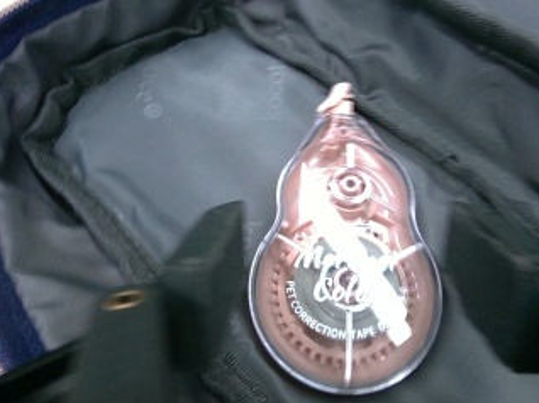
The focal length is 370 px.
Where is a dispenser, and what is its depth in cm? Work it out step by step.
Pixel: (339, 210)
Opposite edges: (252, 270), (415, 220)
Size in the image = sqrt((415 - 252)**2 + (270 - 220)**2) = 170 px
Physical size ~ 4.2 cm
Distance from the camera = focal length * physical size / size in the image = 370 * 4.2 / 170 = 9.1 cm
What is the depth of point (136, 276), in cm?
10.5
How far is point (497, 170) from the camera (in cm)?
11.8
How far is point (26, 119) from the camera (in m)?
0.118
